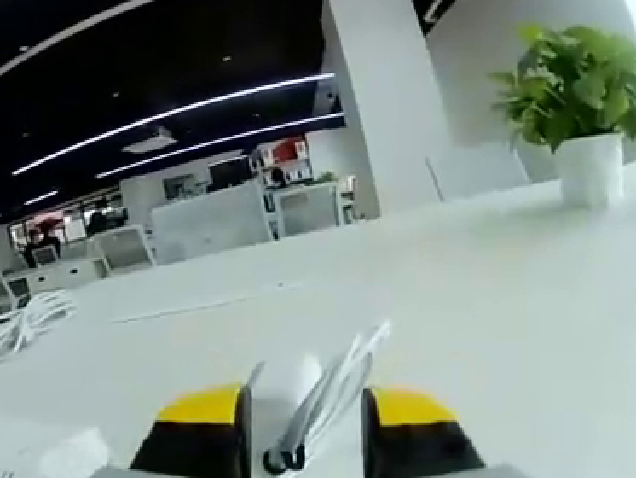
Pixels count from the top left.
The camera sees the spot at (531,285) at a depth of 0.30m.
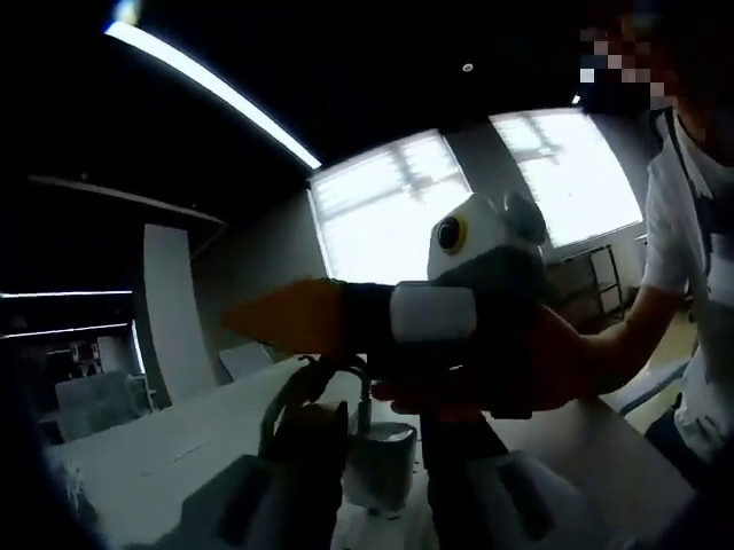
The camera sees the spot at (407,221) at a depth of 2.55m.
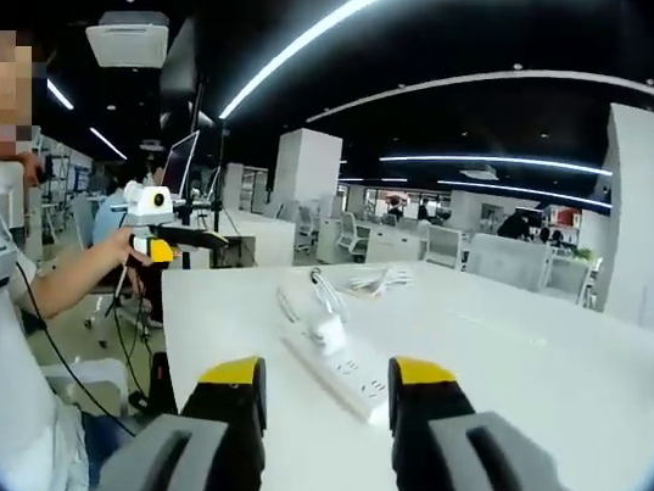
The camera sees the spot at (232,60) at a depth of 2.62m.
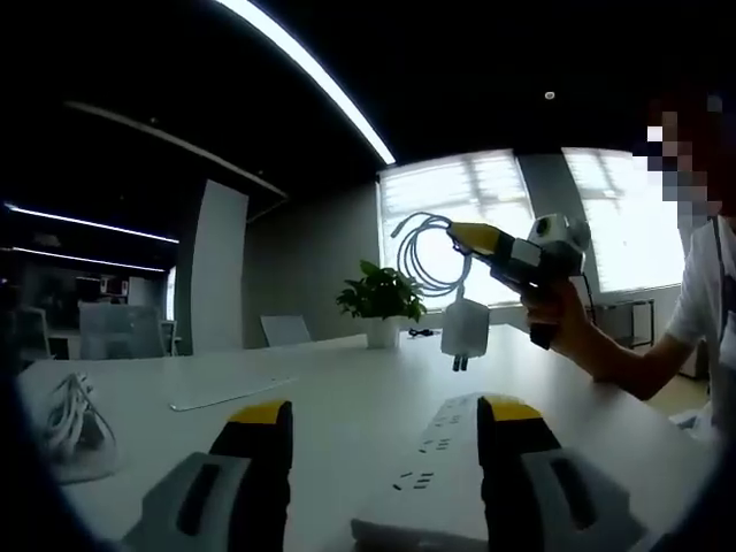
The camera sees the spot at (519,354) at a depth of 0.59m.
